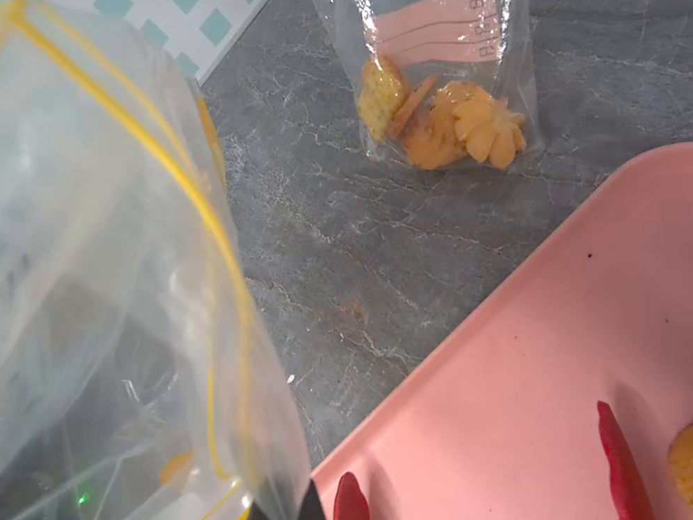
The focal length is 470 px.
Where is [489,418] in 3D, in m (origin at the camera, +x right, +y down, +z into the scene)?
(0.066, 0.070, 0.235)

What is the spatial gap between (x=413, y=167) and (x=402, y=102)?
3.9 centimetres

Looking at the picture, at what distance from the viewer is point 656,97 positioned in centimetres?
25.5

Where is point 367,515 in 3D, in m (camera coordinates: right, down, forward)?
(0.009, 0.119, 0.242)

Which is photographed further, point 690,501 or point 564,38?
point 564,38

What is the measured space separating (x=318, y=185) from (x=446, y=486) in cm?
20.0

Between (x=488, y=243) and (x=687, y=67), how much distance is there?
121 mm

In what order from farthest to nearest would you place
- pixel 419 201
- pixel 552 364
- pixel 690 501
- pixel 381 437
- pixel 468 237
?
pixel 419 201, pixel 468 237, pixel 381 437, pixel 552 364, pixel 690 501

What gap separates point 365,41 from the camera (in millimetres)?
299

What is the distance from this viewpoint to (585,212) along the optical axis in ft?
0.788

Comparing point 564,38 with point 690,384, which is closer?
point 690,384

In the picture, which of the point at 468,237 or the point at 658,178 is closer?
the point at 658,178

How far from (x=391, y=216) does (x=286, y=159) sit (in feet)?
0.364

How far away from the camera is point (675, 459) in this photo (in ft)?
0.641

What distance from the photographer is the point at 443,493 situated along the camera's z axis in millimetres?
233

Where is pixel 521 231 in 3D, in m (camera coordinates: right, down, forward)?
(0.090, -0.014, 0.263)

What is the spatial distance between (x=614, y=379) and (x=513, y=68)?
0.479 feet

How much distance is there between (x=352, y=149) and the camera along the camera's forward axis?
0.342m

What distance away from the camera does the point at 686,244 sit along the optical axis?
8.83 inches

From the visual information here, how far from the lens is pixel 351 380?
0.279 m

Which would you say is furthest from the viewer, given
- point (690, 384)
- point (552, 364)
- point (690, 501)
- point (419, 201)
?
point (419, 201)

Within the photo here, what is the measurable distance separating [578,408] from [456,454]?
5.7 centimetres

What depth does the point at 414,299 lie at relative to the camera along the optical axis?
0.278 meters
